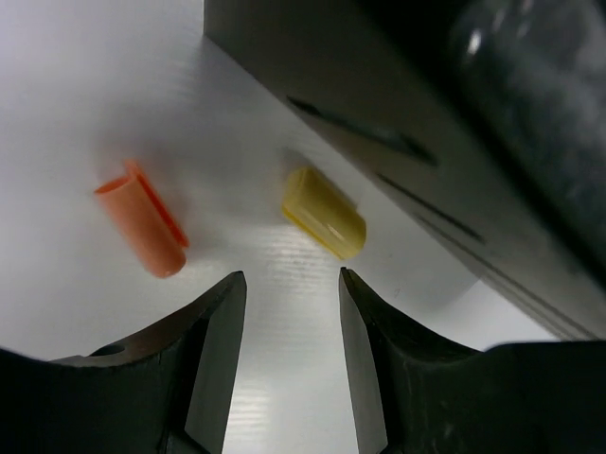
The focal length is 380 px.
The axial distance from the jaws to the orange cap at 129,199 is ten millimetres.
In this image, the depth of the yellow cap at 314,203 is roughly one hundred forty-nine millimetres.
To be in line with the yellow cap at 314,203, the fingertips should slide nine millimetres right.
Lining my fingers up with the orange cap at 129,199 takes a sideways move of fifty-five millimetres left.
